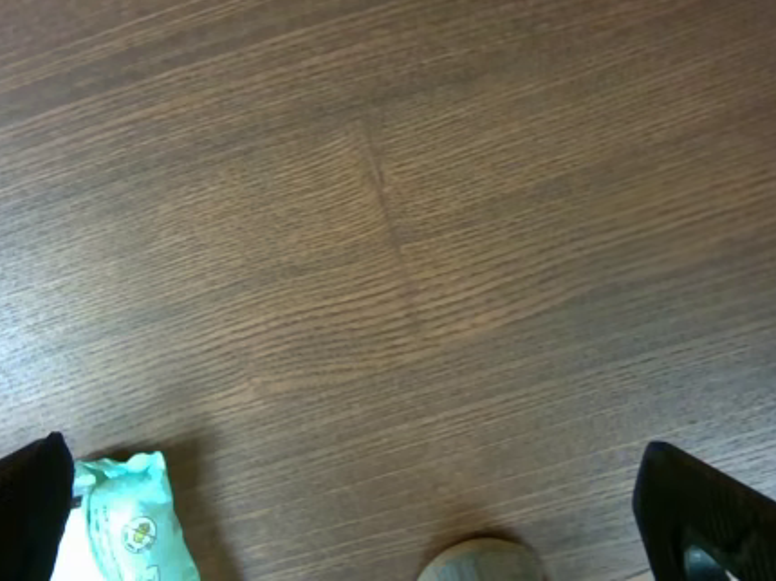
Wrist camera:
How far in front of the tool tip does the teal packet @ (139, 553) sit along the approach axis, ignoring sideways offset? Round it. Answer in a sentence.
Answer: Along the tool axis, the teal packet @ (139, 553) sits beyond the tool tip by 8 cm.
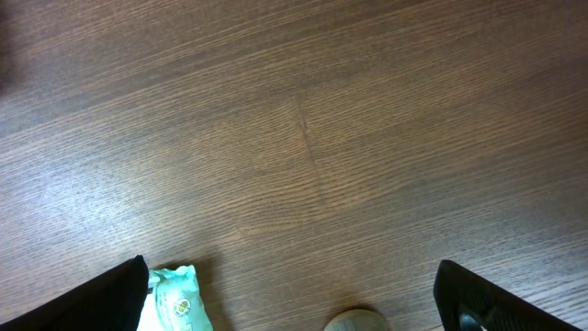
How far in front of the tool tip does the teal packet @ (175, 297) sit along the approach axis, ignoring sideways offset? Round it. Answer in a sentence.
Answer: Along the tool axis, the teal packet @ (175, 297) sits beyond the tool tip by 8 cm.
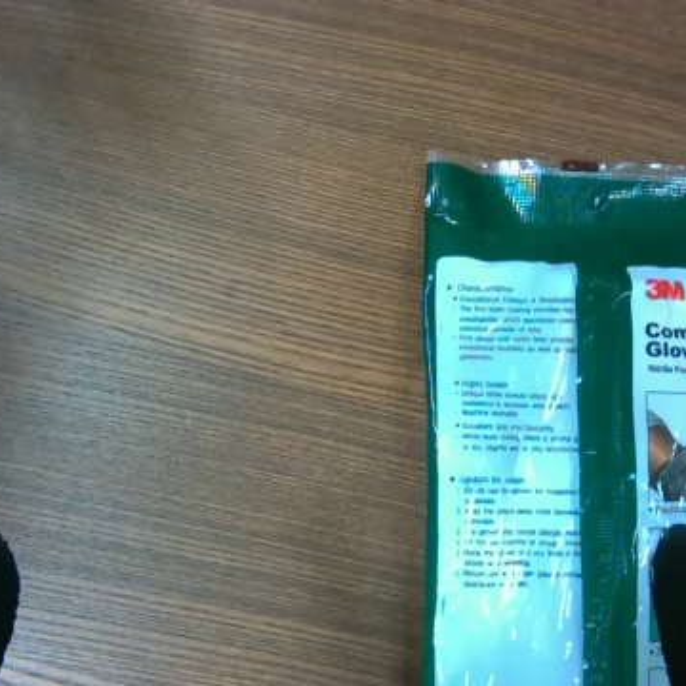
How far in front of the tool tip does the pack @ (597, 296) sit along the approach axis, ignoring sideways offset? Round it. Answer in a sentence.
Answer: Along the tool axis, the pack @ (597, 296) sits beyond the tool tip by 15 cm.
